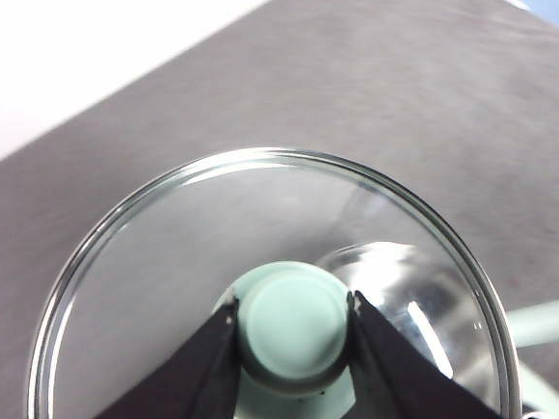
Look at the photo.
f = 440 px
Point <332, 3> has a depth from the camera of seventy-one centimetres.
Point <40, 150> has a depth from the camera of fifty-five centimetres.
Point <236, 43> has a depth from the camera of sixty-five centimetres.
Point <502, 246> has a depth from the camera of fifty centimetres.
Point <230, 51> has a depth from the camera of sixty-five centimetres.
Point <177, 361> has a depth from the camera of nine centimetres.
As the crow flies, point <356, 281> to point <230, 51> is fifty-five centimetres.
